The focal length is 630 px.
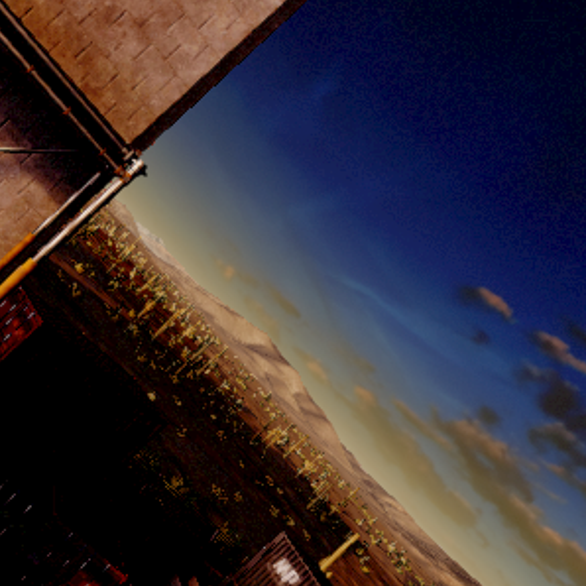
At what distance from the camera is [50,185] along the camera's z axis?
5730 mm

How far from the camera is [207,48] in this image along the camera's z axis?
6.06m

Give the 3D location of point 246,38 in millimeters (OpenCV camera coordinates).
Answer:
(-512, -2535, 6345)

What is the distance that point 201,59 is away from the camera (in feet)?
19.9

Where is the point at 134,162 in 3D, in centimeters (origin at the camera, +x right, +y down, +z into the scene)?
(-113, -91, 429)

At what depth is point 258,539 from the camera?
63634mm

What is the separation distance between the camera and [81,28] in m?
5.57

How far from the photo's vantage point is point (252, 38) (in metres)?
6.37

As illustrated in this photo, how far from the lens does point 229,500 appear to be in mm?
65957

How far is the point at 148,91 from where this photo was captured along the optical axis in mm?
5924

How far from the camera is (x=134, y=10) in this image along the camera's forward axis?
18.8ft

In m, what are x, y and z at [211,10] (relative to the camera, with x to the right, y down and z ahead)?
(-0.82, -2.69, 6.01)
